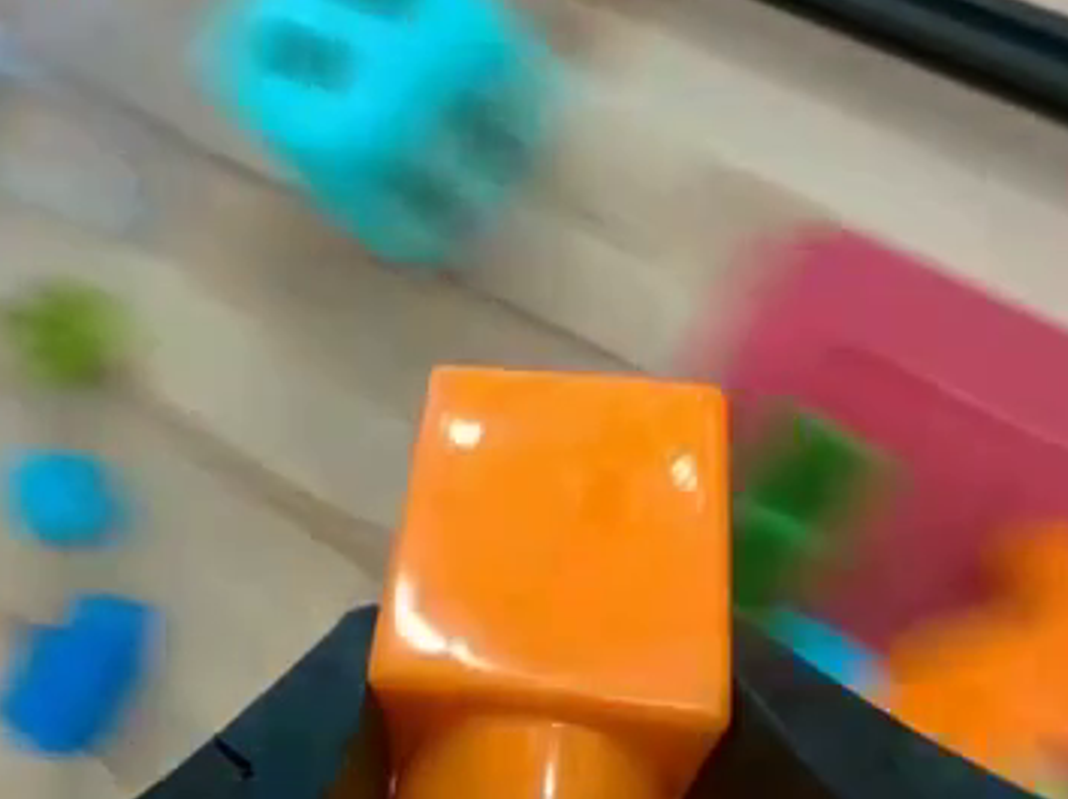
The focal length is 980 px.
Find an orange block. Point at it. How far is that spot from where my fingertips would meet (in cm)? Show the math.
Where the fingertips would meet: pixel (545, 666), depth: about 10.9 cm
Orange block: pixel (553, 679), depth: about 8.3 cm
Forward = object depth - fingertip depth = 8.3 - 10.9 = -2.6 cm
Right of the fingertips: about -0.2 cm
Down from the fingertips: about -0.3 cm
Straight-line distance = sqrt(forward^2 + right^2 + down^2) = sqrt((-2.6)^2 + (-0.2)^2 + (-0.3)^2) = 2.6 cm
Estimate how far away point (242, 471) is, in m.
0.375
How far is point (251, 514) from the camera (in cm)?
37.2
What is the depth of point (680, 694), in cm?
8.2
